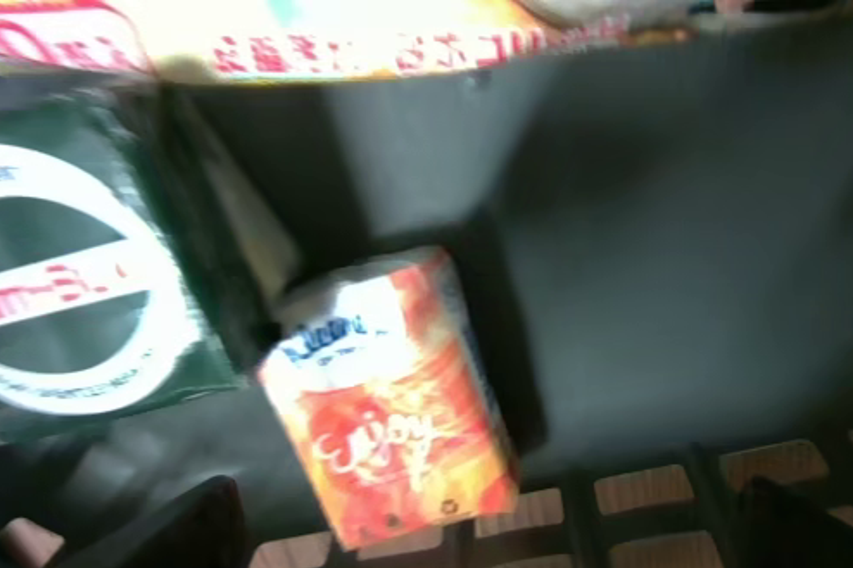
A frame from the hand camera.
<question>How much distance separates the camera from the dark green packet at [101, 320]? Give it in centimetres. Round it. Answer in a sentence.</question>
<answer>Relative to the camera, the dark green packet at [101, 320] sits at a depth of 11 cm.</answer>
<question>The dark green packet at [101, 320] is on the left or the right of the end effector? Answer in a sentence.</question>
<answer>Horizontally, the dark green packet at [101, 320] is offset from the gripper to the left.</answer>
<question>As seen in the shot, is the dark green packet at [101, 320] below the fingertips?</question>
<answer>No.</answer>
